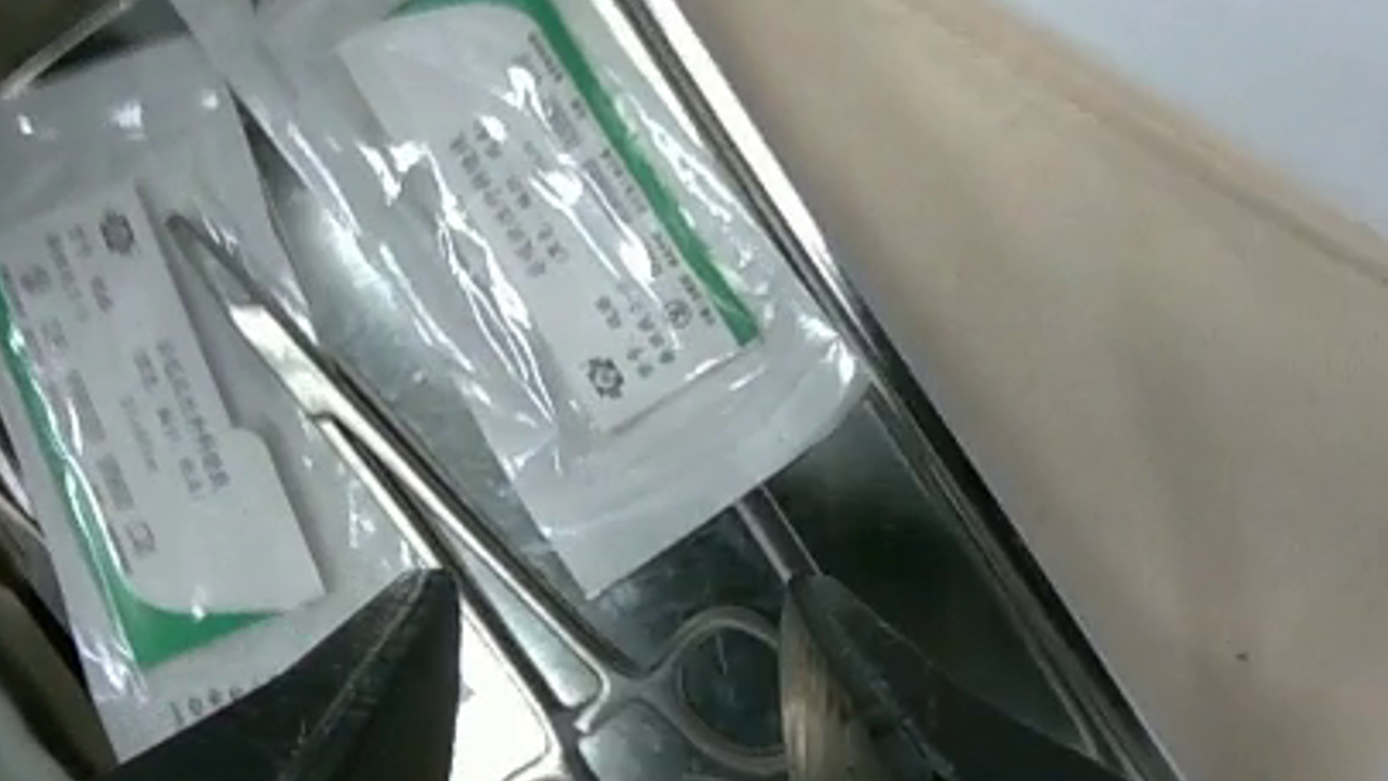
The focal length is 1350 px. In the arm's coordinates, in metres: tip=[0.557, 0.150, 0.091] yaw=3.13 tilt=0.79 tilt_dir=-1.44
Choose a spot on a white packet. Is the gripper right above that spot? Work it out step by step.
White packet: pixel (409, 22)
Spot straight below the gripper: (666, 482)
Gap right in the picture ~ -0.045 m
Gap up in the picture ~ 0.077 m
Picture right, in the arm's axes = (cos(yaw), sin(yaw)) = (cos(3.13), sin(3.13)) = (-1.000, 0.012)
Picture up, in the arm's axes = (-sin(yaw), cos(yaw)) = (-0.012, -1.000)
Move = gap right * picture right + gap up * picture up = -0.045 * (-1.000, 0.012) + 0.077 * (-0.012, -1.000) = (0.044, -0.078) m
New position = tip + move = (0.557, 0.150) + (0.044, -0.078) = (0.601, 0.072) m
Distance to move = sqrt(0.044**2 + (-0.078)**2) = 0.090 m
Lined up (within 0.02 m)? 0.090 >= 0.02, so no
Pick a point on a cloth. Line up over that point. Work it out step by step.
Cloth: pixel (1286, 464)
Spot straight below the gripper: (666, 482)
Gap right in the picture ~ 0.100 m
Gap up in the picture ~ 0.006 m
Picture right, in the arm's axes = (cos(yaw), sin(yaw)) = (cos(3.13), sin(3.13)) = (-1.000, 0.012)
Picture up, in the arm's axes = (-sin(yaw), cos(yaw)) = (-0.012, -1.000)
Move = gap right * picture right + gap up * picture up = 0.100 * (-1.000, 0.012) + 0.006 * (-0.012, -1.000) = (-0.100, -0.005) m
New position = tip + move = (0.557, 0.150) + (-0.100, -0.005) = (0.457, 0.145) m
Distance to move = sqrt((-0.100)**2 + (-0.005)**2) = 0.100 m
Lined up to begin with (within 0.02 m)? 0.100 >= 0.02, so no
